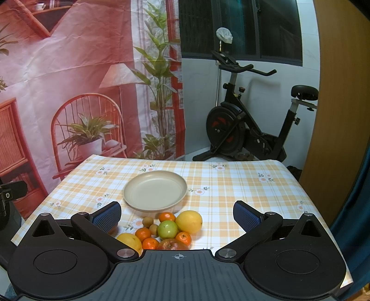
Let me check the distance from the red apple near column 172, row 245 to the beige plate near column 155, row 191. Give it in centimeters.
Roughly 25.1 cm
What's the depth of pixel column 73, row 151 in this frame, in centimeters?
Roughly 76.5 cm
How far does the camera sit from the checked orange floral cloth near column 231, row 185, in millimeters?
Roughly 550 mm
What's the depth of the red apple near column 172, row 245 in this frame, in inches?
Roughly 12.1 in
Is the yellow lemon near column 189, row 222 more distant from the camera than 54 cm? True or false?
False
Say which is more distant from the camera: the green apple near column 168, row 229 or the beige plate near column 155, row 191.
The beige plate
